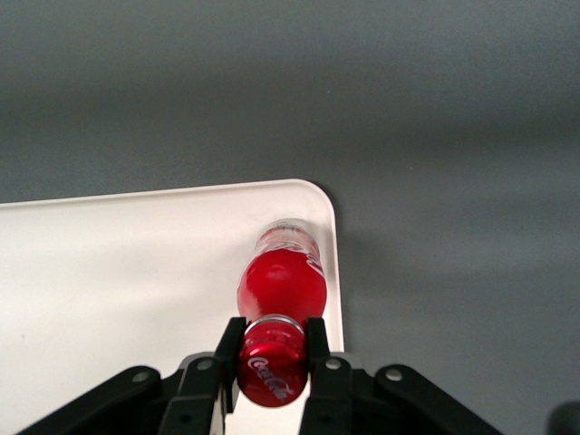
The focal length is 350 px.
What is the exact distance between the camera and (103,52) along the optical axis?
302 millimetres

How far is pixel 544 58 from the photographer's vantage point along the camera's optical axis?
28.4 cm

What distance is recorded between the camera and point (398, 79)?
29.2 cm

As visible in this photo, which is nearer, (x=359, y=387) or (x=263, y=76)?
(x=359, y=387)

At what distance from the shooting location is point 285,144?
0.301 m

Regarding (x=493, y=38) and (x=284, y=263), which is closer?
(x=284, y=263)

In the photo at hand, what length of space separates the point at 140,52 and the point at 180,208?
140 millimetres

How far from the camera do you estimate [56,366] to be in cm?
32.8

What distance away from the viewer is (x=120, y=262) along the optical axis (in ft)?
1.037

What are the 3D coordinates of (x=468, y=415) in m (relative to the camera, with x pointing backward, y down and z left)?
(-0.084, 0.048, -0.043)

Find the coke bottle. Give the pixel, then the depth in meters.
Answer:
(278, 288), 0.167 meters

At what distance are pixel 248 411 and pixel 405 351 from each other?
155 mm

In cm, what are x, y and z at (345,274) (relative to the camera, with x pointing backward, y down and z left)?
(-30.9, 5.0, -4.6)

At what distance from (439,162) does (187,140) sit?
0.716ft

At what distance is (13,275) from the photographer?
0.323 m

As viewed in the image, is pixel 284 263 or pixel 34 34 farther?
pixel 34 34

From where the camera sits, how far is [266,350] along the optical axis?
119mm

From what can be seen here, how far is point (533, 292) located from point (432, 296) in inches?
3.41
